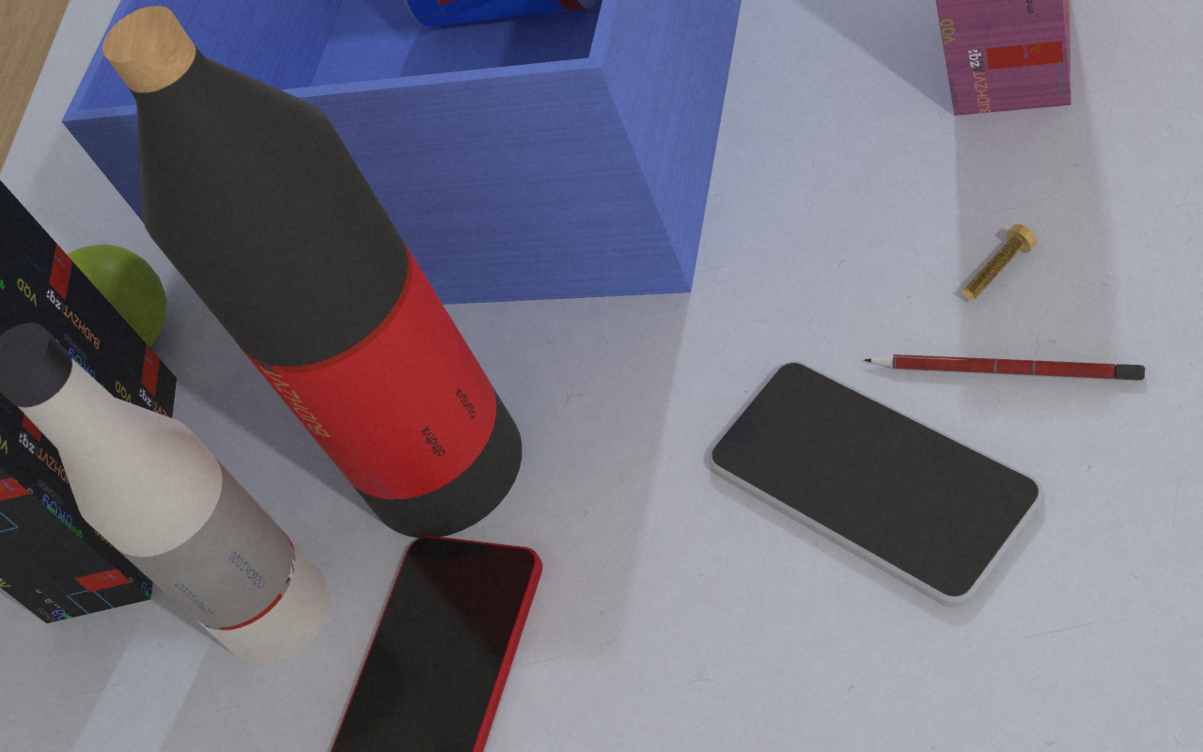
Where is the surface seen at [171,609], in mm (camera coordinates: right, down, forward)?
(-228, 124, 815)

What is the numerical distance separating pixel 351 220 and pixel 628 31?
0.19 metres

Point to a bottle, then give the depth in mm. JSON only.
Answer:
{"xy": [313, 282], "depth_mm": 636}

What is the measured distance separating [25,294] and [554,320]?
0.28 metres

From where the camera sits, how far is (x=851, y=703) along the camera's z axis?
0.67 metres

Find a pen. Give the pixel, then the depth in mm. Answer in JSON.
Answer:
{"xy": [1012, 367], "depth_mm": 740}

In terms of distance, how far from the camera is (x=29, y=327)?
0.62 meters

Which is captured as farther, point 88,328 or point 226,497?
point 88,328

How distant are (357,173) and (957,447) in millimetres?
304

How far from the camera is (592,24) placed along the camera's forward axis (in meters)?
0.98

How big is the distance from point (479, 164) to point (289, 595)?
23.4 cm

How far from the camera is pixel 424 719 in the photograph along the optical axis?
0.72 meters

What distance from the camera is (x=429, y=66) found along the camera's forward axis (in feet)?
3.31

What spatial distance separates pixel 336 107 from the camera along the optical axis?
758mm

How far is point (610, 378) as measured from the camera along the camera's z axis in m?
0.82

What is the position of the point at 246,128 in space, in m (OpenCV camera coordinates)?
(-0.139, -0.097, 0.599)

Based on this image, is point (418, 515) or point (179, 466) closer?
point (179, 466)

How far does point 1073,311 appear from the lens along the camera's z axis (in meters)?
0.76

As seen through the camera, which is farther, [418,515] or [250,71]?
[250,71]
